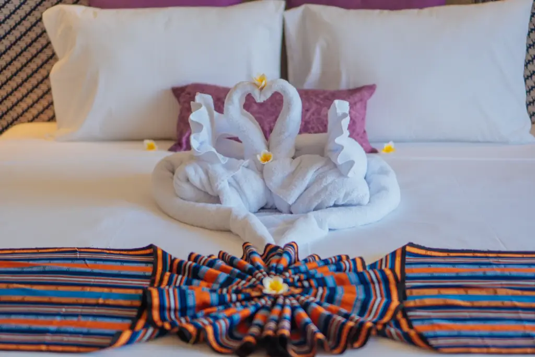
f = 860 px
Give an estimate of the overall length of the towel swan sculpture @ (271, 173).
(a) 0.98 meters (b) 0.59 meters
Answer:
(b) 0.59 meters
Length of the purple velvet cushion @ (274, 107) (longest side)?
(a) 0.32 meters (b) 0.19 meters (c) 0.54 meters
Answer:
(c) 0.54 meters
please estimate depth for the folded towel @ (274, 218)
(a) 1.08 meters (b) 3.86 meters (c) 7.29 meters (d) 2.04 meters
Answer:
(d) 2.04 meters
